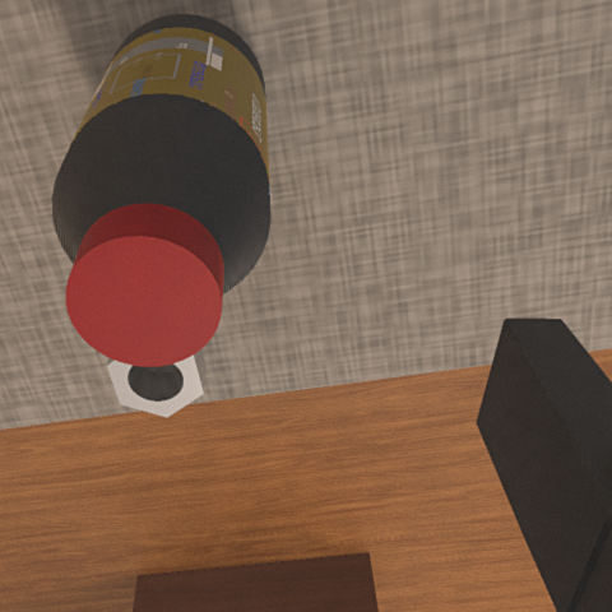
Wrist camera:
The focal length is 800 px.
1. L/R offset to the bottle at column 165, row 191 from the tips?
From here, 0.1 inches to the right.
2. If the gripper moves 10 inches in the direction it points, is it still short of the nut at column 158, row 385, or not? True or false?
false
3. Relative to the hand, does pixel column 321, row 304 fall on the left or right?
Right.
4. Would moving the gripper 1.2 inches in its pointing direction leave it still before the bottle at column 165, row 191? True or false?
true
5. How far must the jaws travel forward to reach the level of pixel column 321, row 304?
5.7 inches more.
